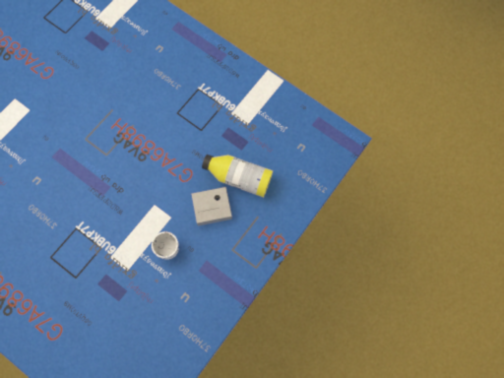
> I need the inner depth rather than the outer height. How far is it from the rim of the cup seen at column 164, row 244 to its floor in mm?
41 millimeters
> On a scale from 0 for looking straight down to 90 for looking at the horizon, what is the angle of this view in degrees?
17°
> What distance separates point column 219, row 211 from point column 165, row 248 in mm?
122 millimeters
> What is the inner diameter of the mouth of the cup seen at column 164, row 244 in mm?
43 millimeters
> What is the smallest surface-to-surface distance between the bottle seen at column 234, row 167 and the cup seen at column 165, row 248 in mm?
136 millimeters
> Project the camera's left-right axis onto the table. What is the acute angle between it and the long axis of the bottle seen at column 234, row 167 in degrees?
20°
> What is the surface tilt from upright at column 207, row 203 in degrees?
90°
